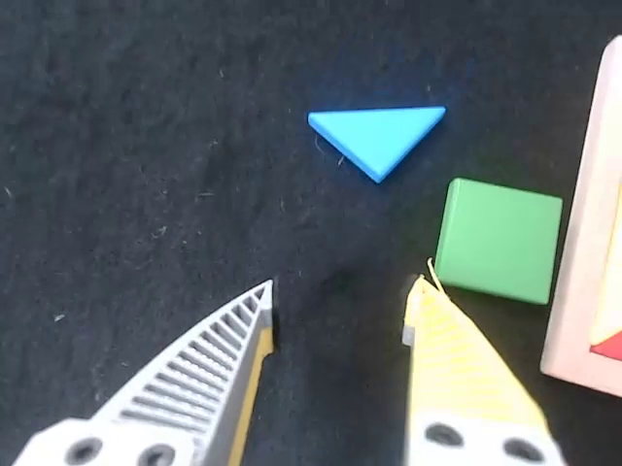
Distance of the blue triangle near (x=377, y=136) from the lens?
Maybe 15.4 cm.

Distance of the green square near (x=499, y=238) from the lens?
Maybe 14.2 cm.

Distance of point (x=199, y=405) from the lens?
Maybe 8.6 cm.

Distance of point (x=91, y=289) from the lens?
Maybe 15.9 cm.

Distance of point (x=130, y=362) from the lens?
Maybe 15.4 cm.

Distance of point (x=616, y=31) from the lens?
Maybe 16.0 cm.

